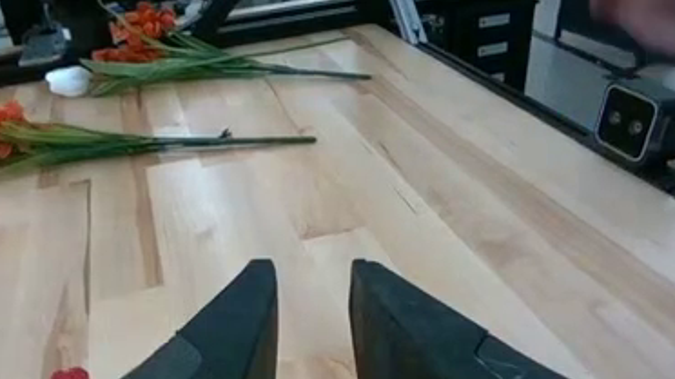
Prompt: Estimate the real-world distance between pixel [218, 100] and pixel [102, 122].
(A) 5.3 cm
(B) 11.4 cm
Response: (B) 11.4 cm

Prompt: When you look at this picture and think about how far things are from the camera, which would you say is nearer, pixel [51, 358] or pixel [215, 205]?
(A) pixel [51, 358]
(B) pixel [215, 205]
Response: (A) pixel [51, 358]

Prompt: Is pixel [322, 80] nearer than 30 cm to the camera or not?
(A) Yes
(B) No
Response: (B) No

